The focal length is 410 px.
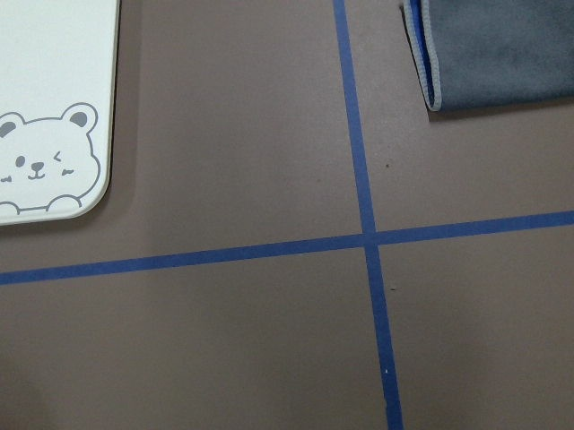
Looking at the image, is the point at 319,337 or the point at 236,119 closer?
the point at 319,337

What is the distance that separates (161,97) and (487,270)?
30.0cm

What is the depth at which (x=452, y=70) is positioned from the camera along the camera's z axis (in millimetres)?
323

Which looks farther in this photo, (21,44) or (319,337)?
(21,44)

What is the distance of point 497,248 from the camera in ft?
0.980

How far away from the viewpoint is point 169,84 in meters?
0.369

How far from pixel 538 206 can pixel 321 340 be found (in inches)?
7.33

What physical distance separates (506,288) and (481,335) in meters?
0.038

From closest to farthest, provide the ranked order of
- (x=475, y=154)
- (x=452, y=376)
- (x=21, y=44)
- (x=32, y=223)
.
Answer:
(x=452, y=376)
(x=475, y=154)
(x=32, y=223)
(x=21, y=44)

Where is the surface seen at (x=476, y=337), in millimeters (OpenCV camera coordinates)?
(130, 85, 285)

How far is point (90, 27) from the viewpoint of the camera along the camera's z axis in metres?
0.397

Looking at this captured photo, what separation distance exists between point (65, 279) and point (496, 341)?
32.7 cm

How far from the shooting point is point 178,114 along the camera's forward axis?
0.360 meters

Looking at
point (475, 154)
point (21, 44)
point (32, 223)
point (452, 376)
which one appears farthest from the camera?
point (21, 44)

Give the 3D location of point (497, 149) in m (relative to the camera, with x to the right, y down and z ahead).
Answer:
(0.160, -0.050, 0.318)

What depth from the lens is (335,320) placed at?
299mm

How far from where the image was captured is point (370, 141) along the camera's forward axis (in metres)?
0.332

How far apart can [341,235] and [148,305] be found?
157mm

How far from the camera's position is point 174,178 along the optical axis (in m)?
0.344

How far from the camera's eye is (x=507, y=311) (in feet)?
0.941

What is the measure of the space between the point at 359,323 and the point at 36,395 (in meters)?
0.248

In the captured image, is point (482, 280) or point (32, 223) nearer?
point (482, 280)

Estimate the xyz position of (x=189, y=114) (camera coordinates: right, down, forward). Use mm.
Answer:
(-85, -86, 359)
